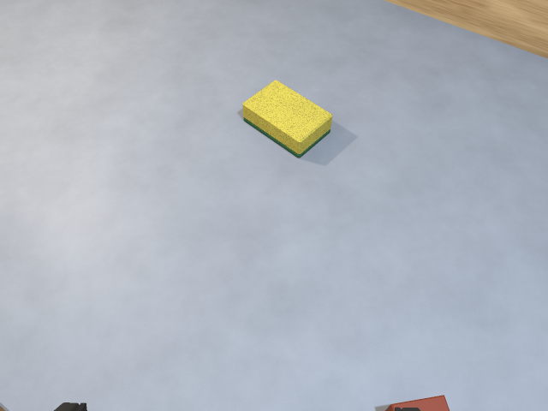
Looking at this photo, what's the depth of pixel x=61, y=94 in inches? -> About 23.9 inches
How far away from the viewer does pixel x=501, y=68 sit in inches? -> About 25.3 inches
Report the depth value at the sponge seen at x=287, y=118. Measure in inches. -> About 21.4 inches
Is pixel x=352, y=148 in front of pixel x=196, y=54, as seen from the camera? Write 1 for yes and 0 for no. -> 1
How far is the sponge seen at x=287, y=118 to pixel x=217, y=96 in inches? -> About 4.6 inches
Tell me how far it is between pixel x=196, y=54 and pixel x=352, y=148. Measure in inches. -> About 10.5 inches
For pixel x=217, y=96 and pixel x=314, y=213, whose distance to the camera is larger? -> Pixel x=217, y=96
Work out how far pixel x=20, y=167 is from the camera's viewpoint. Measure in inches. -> About 21.1 inches
